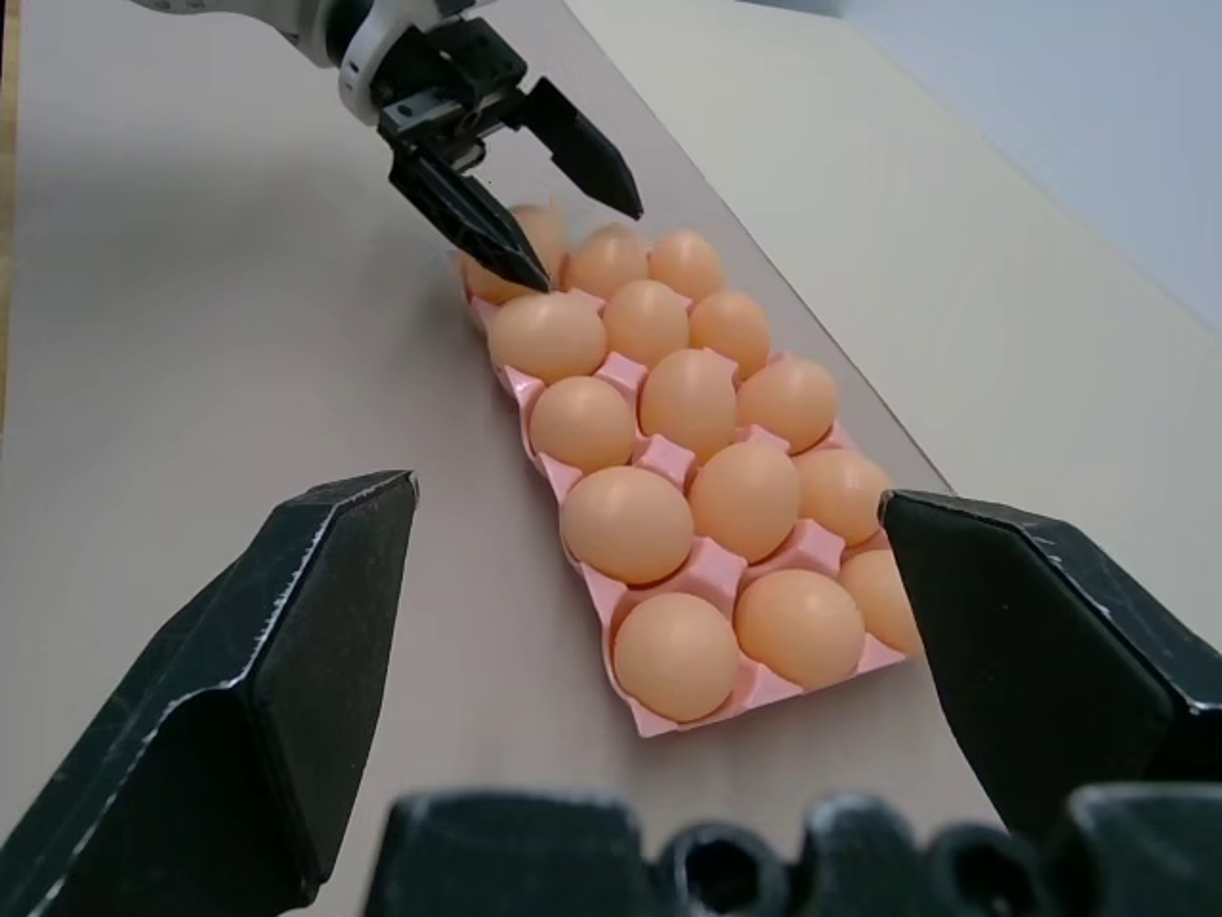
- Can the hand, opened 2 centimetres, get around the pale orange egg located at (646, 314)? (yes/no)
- No
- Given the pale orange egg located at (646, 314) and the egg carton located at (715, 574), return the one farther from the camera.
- The pale orange egg, it's more distant.
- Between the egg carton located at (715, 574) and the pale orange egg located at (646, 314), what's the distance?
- Roughly 12.2 centimetres in a straight line.
